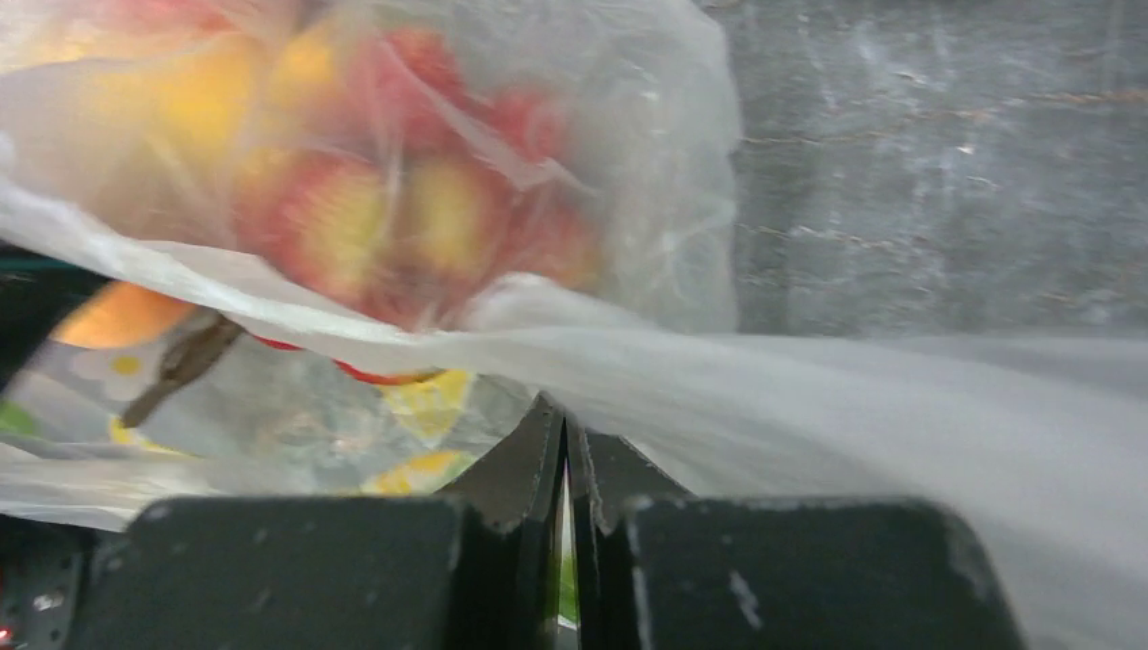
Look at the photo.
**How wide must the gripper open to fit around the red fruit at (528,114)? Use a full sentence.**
The red fruit at (528,114) is roughly 2.8 centimeters across.

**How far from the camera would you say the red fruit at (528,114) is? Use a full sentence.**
The depth at the red fruit at (528,114) is 21.8 centimeters.

